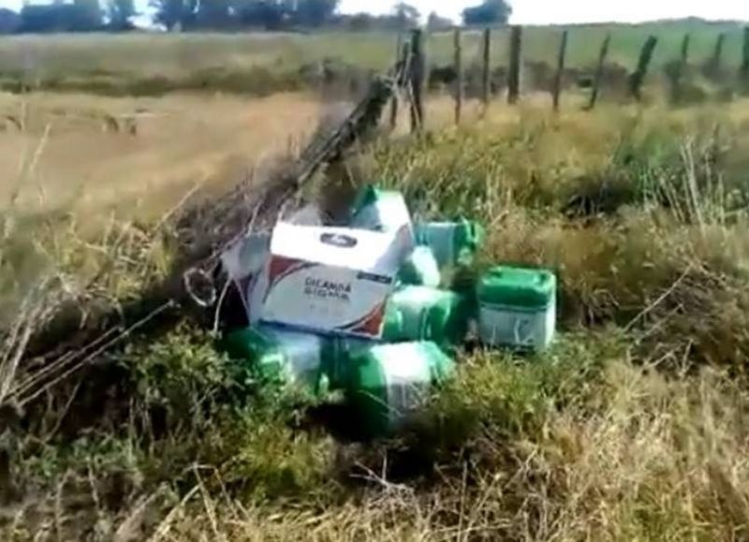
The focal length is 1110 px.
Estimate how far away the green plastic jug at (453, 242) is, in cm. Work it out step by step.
Opposite edges: (416, 236), (483, 236)
Actual size ~ 26.2 cm
Size in pixels = 483 - 416 = 67 px
Depth = focal length * actual size / size in pixels = 1110 * 26.2 / 67 = 434.1 cm
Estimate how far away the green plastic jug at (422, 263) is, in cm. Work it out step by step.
Opposite edges: (419, 245), (419, 285)
Actual size ~ 14.6 cm
Size in pixels = 285 - 245 = 40 px
Depth = focal length * actual size / size in pixels = 1110 * 14.6 / 40 = 405.1 cm
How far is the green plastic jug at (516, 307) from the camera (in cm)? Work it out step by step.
Opposite edges: (517, 266), (517, 348)
Actual size ~ 27.8 cm
Size in pixels = 348 - 266 = 82 px
Depth = focal length * actual size / size in pixels = 1110 * 27.8 / 82 = 376.3 cm
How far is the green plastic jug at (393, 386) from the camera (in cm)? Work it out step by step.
Opposite edges: (439, 346), (363, 424)
Actual size ~ 34.2 cm
Size in pixels = sqrt((439 - 363)**2 + (424 - 346)**2) = 109 px
Depth = focal length * actual size / size in pixels = 1110 * 34.2 / 109 = 348.3 cm
